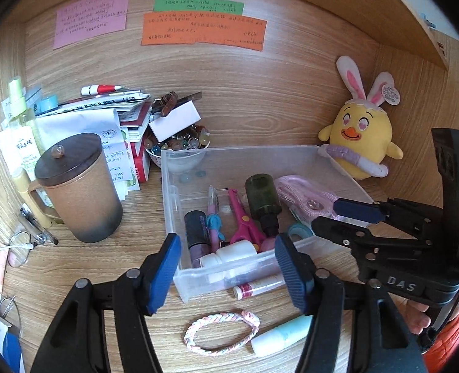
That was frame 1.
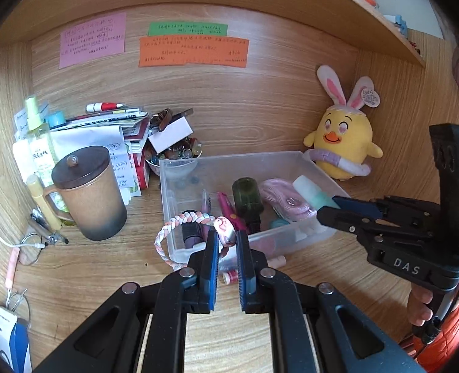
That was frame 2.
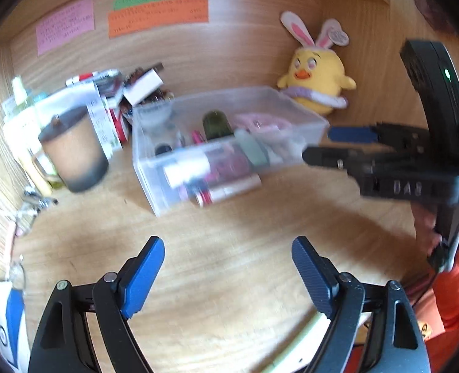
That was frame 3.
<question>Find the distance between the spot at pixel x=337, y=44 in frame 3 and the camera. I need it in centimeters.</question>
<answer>29.6cm</answer>
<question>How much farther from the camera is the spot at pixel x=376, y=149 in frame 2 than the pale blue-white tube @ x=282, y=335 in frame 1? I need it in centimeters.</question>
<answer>16.5cm</answer>
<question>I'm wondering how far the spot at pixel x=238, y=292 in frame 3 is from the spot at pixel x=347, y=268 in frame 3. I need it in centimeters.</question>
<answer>11.9cm</answer>
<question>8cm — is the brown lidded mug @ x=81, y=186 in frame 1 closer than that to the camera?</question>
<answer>no</answer>
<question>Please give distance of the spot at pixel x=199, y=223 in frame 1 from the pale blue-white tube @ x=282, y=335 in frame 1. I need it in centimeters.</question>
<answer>14.6cm</answer>
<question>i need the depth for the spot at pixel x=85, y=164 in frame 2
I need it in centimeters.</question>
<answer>17.5cm</answer>
